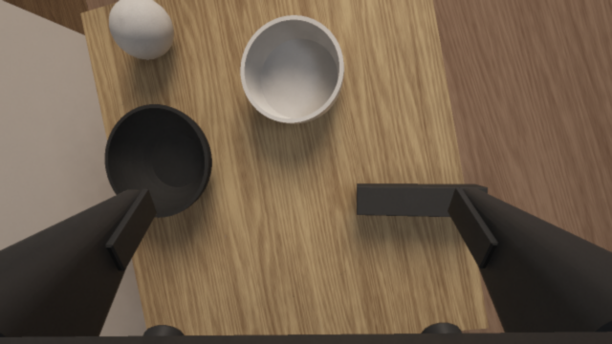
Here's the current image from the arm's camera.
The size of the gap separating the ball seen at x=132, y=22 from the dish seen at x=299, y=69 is 3.3 inches.
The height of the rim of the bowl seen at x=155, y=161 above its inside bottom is 1.4 inches.
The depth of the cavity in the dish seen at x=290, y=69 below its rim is 1.5 inches.
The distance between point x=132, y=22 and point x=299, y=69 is 6.2 inches.
